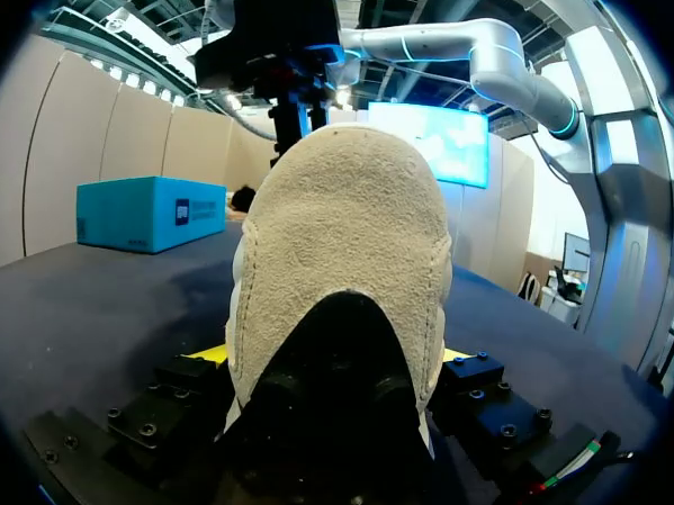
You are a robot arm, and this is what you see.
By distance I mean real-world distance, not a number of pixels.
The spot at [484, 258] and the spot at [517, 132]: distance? Roughly 2.65 m in a straight line.
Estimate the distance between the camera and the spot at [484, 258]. It's 2.18 m away.
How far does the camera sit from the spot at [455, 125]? 1.58 m, roughly.
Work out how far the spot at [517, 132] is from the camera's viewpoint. 2.79 m, roughly.
